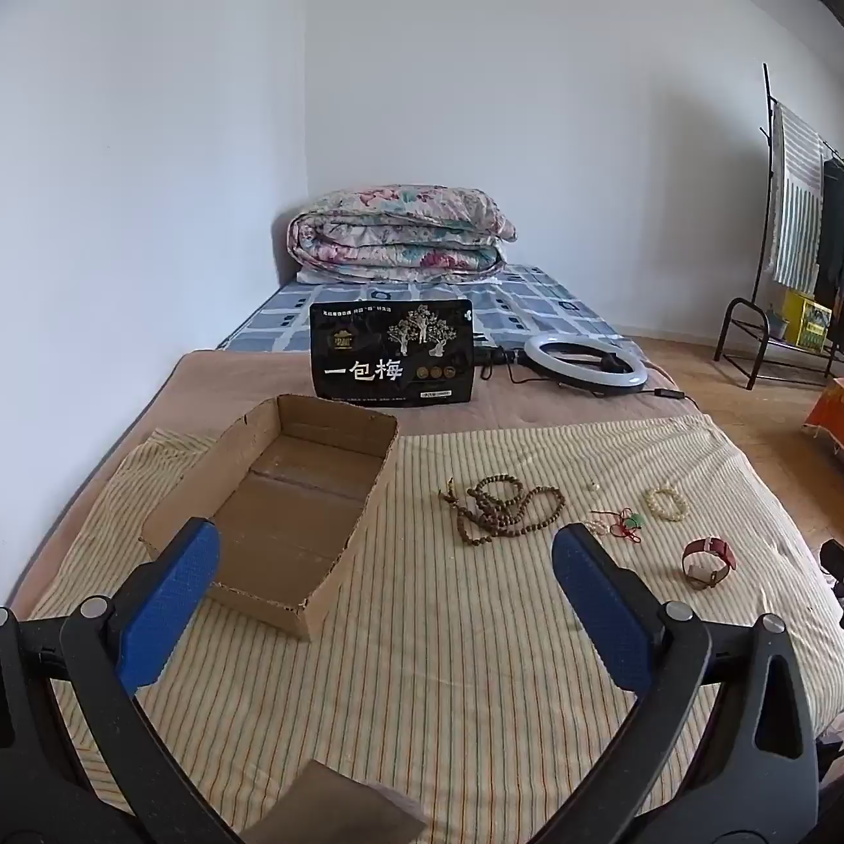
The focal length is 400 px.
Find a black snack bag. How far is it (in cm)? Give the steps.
Location: (389, 352)
Endpoints: (311, 354), (472, 352)
Apparent size = sqrt((472 - 311)^2 + (354 - 352)^2) = 161 px
Physical size ≈ 23.4 cm
Depth = focal length * physical size / apparent size = 400 * 23.4 / 161 = 58.1 cm
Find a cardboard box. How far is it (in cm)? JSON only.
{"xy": [292, 482], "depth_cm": 43.5}
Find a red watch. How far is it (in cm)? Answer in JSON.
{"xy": [714, 546], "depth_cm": 27.1}
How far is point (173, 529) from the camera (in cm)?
33.2
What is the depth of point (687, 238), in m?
1.496
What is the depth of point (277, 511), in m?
0.400
